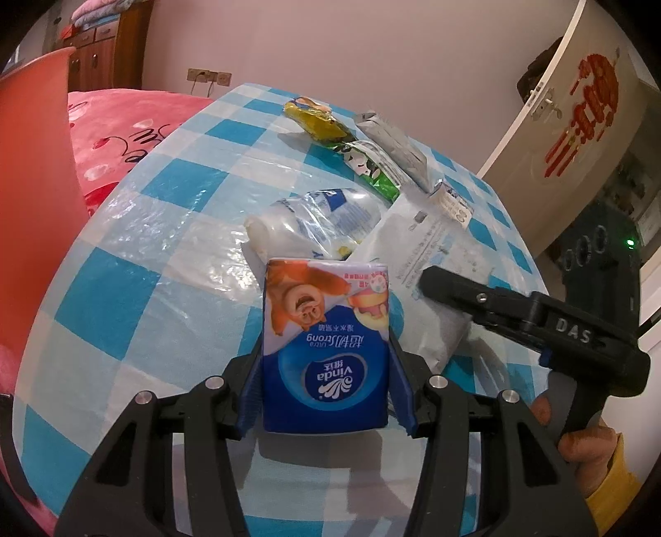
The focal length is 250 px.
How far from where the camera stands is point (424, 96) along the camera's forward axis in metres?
1.085

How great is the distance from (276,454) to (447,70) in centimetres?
157.4

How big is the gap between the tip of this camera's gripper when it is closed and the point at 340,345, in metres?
0.035

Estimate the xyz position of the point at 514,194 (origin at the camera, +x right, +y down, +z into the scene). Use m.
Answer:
(1.017, -0.406, 1.045)

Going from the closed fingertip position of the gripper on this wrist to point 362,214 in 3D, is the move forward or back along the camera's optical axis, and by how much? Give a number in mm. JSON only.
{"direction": "forward", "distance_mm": 42}

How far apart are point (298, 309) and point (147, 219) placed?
0.130 metres

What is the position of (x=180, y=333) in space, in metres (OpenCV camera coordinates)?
(-0.075, 0.033, 0.112)

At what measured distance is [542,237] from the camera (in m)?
1.318

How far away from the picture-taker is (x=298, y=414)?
0.089 metres

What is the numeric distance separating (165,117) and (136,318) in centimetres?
55.9

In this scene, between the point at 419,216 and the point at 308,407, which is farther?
the point at 419,216

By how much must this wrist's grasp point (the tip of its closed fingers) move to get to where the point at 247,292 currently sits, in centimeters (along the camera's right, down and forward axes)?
(-4.5, -2.2, 1.0)

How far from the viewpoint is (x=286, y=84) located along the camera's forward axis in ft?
3.816

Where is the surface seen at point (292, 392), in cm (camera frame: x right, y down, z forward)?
(-1.3, 4.8, 9.1)

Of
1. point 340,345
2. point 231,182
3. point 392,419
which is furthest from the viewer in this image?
point 231,182

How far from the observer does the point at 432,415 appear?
63mm

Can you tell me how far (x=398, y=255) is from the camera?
0.471ft

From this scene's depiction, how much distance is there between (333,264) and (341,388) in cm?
5.1

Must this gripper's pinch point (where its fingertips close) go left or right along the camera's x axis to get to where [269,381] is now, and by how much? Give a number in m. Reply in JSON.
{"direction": "left", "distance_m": 0.022}

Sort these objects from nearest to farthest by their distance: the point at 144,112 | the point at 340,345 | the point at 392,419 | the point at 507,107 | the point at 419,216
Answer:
the point at 340,345 → the point at 392,419 → the point at 419,216 → the point at 144,112 → the point at 507,107

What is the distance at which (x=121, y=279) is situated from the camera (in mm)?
112

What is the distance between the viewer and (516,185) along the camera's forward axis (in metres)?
1.000

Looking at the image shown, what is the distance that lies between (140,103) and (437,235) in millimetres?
757

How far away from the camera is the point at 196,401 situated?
0.207 feet

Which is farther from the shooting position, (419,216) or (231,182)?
(231,182)

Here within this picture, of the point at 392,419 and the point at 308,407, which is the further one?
the point at 392,419

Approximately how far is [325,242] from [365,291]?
6.0cm
